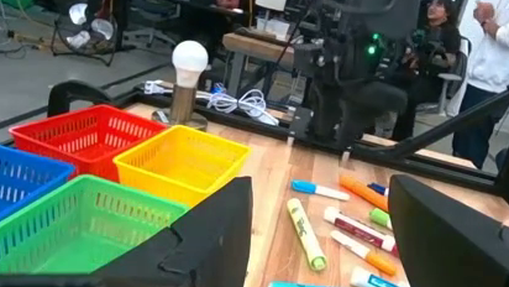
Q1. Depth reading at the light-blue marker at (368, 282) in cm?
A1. about 39.7 centimeters

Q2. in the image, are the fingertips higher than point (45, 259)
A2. yes

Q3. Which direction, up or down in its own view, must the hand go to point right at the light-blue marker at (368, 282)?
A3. down

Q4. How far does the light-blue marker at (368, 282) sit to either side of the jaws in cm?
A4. right by 6.9 centimeters

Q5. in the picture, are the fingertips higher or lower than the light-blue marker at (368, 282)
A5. higher

